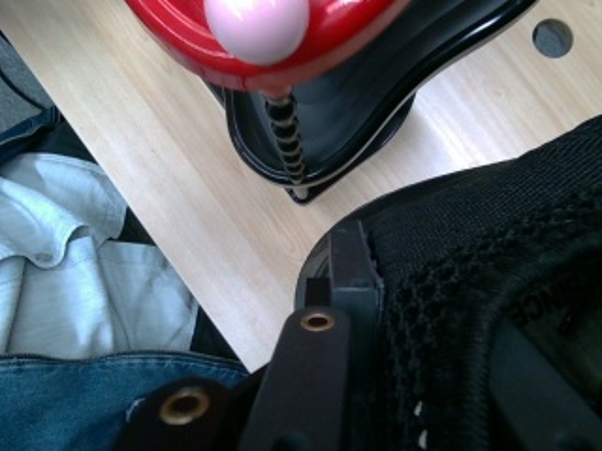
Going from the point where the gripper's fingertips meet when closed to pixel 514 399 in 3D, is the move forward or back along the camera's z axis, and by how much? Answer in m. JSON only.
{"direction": "back", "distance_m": 0.060}

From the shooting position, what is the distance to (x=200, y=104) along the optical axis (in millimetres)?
480

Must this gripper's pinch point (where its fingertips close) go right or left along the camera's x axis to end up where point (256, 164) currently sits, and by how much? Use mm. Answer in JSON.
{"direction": "left", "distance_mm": 57}

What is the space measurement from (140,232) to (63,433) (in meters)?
0.230

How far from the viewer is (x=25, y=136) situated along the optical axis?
23.07 inches

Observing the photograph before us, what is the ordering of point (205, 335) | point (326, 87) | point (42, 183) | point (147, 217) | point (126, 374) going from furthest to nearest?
1. point (42, 183)
2. point (205, 335)
3. point (147, 217)
4. point (126, 374)
5. point (326, 87)

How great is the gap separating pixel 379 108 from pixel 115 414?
1.314ft

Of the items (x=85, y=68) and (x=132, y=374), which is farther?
(x=85, y=68)

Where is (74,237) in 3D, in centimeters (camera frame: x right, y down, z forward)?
(-25.0, 1.4, 47.7)

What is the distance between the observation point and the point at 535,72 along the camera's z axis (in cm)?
45.9

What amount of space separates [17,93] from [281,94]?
46.49 inches

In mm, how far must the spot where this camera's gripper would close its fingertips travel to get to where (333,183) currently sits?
349

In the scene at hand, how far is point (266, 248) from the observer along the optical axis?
0.459 m

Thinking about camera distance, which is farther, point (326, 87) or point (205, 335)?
point (205, 335)

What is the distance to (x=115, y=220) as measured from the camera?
0.541 metres

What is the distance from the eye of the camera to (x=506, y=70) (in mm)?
461

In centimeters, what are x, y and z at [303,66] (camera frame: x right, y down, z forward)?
(0.1, -5.8, 14.8)

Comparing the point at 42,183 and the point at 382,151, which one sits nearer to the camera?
the point at 382,151

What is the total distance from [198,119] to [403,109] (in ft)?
0.767

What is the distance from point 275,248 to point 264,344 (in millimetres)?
105

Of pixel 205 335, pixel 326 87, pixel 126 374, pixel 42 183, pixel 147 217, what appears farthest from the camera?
pixel 42 183

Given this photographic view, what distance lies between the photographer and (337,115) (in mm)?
345

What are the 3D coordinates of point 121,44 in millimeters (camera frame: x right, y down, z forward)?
(-207, -211, 494)

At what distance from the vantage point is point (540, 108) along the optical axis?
45.5 centimetres

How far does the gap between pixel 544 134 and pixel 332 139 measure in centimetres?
28.0

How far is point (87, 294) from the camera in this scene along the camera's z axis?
0.462m

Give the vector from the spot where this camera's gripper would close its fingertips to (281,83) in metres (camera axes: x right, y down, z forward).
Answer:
(-0.026, -0.062, 0.048)
